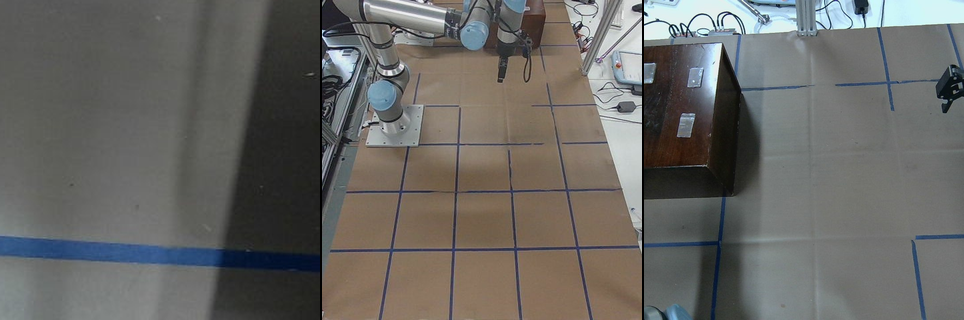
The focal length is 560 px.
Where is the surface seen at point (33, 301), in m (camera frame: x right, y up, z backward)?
(-0.063, -0.071, -0.274)

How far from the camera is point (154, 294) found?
11.55 inches

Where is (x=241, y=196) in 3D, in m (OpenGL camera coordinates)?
(0.041, -0.018, -0.291)

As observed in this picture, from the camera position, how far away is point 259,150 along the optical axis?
28.6 centimetres

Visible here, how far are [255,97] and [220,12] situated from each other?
0.147 feet

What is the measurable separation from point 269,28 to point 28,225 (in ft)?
0.48

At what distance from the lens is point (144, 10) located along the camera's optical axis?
0.25 m

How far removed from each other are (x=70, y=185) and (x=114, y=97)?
0.152 feet

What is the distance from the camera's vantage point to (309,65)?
0.922 ft

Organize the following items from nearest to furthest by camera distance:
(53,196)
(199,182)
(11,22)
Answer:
(11,22) → (53,196) → (199,182)

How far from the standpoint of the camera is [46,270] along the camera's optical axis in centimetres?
27.1

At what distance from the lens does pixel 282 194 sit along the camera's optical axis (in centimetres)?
29.7

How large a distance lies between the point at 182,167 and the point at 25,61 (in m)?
0.09

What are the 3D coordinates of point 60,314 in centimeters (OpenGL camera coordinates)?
(-5.1, -7.9, -28.1)

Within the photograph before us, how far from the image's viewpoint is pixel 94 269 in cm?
27.9

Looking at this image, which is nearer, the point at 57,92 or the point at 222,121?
the point at 57,92

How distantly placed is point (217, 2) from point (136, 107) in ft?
0.20

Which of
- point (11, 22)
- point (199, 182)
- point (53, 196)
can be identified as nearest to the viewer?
point (11, 22)

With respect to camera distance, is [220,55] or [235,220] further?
[235,220]

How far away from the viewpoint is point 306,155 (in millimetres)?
295

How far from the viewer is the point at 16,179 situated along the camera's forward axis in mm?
254

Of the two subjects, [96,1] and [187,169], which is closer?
[96,1]

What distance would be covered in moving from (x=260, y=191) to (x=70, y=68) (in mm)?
117
